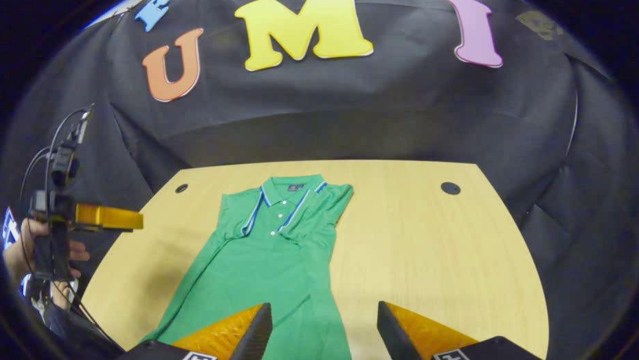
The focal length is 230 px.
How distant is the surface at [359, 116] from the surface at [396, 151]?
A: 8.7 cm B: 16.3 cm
B

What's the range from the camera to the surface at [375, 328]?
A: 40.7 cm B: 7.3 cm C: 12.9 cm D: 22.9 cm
D

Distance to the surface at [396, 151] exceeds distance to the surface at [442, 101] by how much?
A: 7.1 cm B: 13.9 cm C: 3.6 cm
B

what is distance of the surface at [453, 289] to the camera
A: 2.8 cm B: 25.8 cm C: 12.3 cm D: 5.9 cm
B

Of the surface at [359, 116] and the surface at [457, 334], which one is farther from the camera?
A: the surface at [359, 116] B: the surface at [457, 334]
A

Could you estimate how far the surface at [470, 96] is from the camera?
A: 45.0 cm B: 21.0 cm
A

